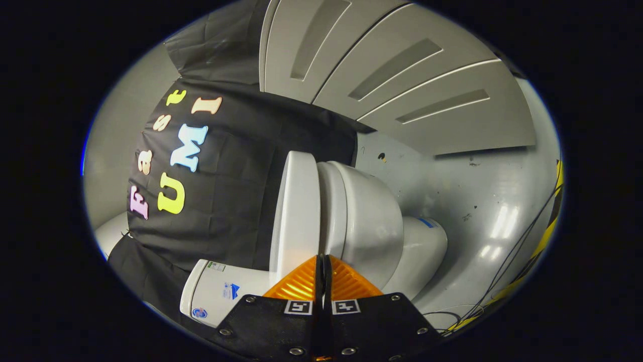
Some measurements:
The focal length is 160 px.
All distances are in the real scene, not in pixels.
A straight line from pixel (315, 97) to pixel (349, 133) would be 83.1cm long.
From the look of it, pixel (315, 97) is 26.7cm from the camera.
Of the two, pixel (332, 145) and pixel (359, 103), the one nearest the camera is pixel (359, 103).
